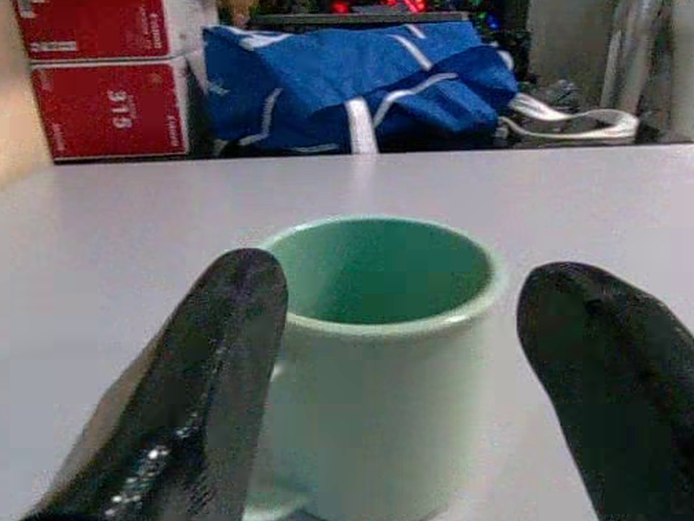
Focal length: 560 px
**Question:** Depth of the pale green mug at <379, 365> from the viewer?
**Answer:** 16 centimeters.

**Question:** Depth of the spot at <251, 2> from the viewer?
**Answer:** 100 centimeters.

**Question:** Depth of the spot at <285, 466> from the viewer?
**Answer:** 19 centimeters.

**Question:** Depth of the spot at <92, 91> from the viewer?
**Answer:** 61 centimeters.

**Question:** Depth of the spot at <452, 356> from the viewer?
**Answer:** 16 centimeters.

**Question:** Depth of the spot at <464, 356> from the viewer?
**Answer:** 16 centimeters.

